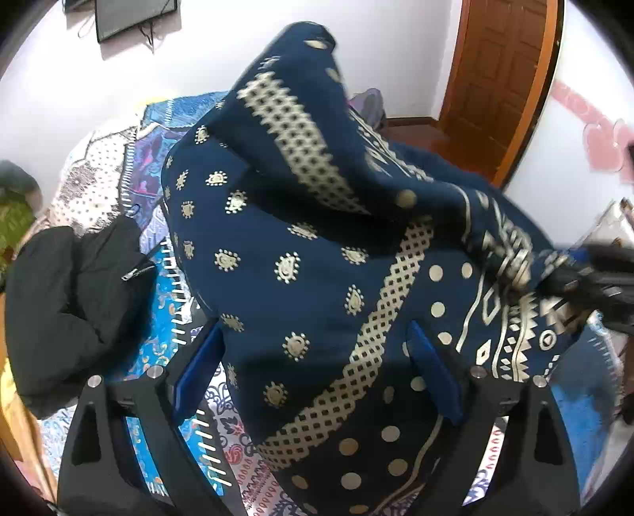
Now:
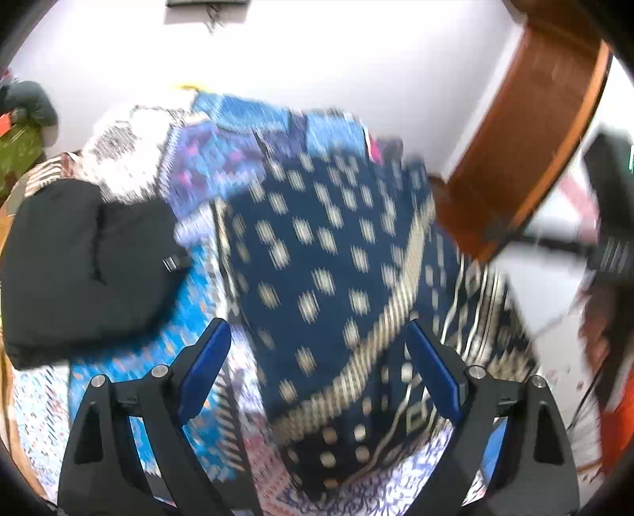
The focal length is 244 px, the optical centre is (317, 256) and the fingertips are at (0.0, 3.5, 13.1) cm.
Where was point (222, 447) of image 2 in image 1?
[205, 462]
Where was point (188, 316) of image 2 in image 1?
[160, 323]
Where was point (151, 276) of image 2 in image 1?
[118, 292]
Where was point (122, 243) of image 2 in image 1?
[94, 272]
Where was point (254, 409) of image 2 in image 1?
[230, 416]
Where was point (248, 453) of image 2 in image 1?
[231, 467]
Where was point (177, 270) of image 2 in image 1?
[139, 278]
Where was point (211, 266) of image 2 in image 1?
[170, 263]
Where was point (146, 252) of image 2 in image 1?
[113, 271]
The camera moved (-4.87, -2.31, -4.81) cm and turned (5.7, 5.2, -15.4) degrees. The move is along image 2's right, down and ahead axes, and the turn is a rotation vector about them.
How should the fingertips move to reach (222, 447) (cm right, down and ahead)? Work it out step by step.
In image 1: (205, 462)
Lens distortion: too large to triangulate
Depth by eye ~ 13.4 cm
Right of the camera ~ -7.3 cm
Down from the camera ~ 14.8 cm
From the fingertips = (right, down, depth) - fingertips = (-7.3, 14.8, 13.4) - (0.0, 3.5, 13.1) = (-7.3, 11.3, 0.3) cm
Is that point where the fingertips would close? no
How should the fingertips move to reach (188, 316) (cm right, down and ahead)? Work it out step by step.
In image 1: (160, 323)
Lens distortion: too large to triangulate
Depth by eye ~ 21.8 cm
Right of the camera ~ -13.1 cm
Down from the camera ~ 6.2 cm
From the fingertips = (right, down, depth) - fingertips = (-13.1, 6.2, 21.8) - (0.0, 3.5, 13.1) = (-13.1, 2.7, 8.7) cm
Is that point where the fingertips would close? no
